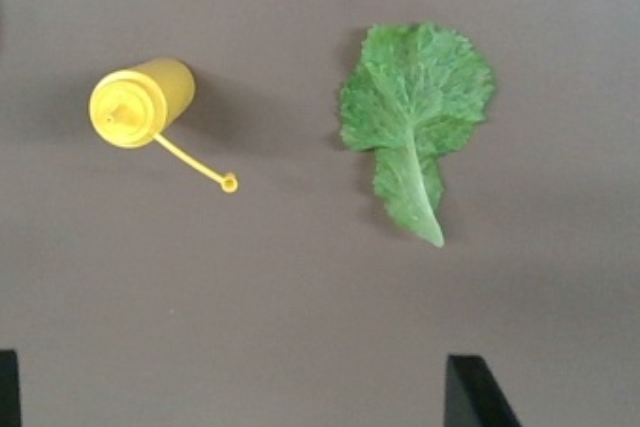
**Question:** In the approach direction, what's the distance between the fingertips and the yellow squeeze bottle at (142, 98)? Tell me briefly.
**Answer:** 27.5 centimeters in the pointing direction.

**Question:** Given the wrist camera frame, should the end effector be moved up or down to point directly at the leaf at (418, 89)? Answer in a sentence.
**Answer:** Go up to aim at the leaf at (418, 89).

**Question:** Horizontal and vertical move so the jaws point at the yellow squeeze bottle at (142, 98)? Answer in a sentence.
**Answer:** You'd go 7.3 centimeters left and 3.3 centimeters up.

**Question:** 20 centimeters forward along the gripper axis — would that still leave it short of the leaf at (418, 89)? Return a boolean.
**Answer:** true

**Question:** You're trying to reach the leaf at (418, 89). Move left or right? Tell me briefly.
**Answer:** Going by the photo, right.

